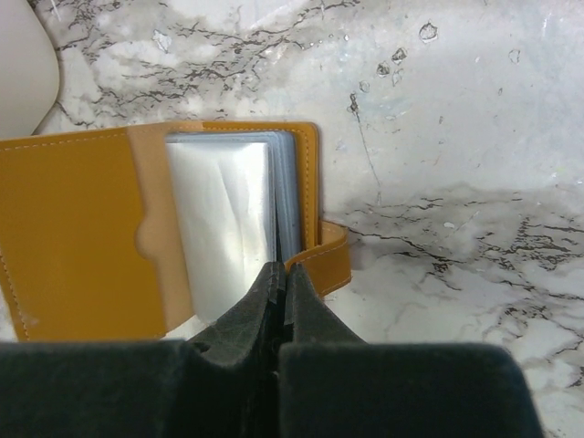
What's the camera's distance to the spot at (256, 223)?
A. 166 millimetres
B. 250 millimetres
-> A.
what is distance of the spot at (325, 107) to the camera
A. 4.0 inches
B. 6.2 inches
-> B.
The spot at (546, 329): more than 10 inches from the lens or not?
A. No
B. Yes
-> A.
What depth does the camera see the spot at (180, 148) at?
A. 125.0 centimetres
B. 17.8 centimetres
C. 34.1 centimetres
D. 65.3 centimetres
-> B.
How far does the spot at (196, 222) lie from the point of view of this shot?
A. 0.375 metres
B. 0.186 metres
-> B.
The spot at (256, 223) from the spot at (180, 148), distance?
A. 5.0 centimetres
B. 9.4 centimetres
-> A.
